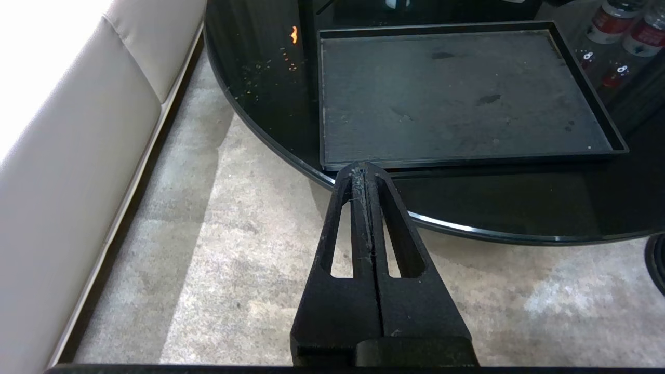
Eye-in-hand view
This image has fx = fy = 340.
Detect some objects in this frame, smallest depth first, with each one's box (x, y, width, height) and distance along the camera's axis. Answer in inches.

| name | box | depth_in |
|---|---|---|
| black rectangular tray | [317, 21, 311, 150] | 18.1 |
| white leather sofa | [0, 0, 205, 374] | 24.0 |

